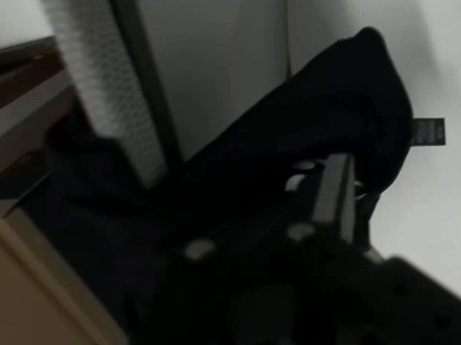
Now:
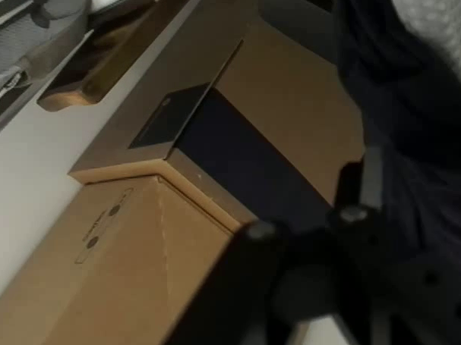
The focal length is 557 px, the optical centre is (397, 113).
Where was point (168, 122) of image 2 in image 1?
[19, 179]
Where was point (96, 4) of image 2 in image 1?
out of view
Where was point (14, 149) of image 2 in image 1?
out of view
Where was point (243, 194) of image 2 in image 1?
[83, 267]
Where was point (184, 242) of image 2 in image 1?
[1, 310]
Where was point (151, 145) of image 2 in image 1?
out of view
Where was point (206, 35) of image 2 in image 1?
hidden
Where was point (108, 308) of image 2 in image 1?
out of view
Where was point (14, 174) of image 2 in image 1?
out of view
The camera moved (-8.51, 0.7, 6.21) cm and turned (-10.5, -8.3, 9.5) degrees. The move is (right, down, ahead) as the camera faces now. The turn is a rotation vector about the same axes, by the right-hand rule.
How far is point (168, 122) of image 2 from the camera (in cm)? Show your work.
Match in image 1: (19, 179)
Lens distortion: small
With the camera's turn undone = (19, 179) rotated by (10.5, 8.3, -9.5) degrees = (137, 125)
Shift in x = 137 - 168 = -31 px
Pixels from centre = 137 - 397 = -260 px
Depth = (focal length * move right - pixels from centre * move ahead) / shift = (557 * (-8.51) - (-260) * 6.21) / (-31) = (-4740.07 - (-1614.6)) / (-31) = -3125.47 / (-31) = 100.8 cm
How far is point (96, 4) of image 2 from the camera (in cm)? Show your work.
Match in image 1: out of view, so can't triangulate
Estimated depth: about 97.7 cm
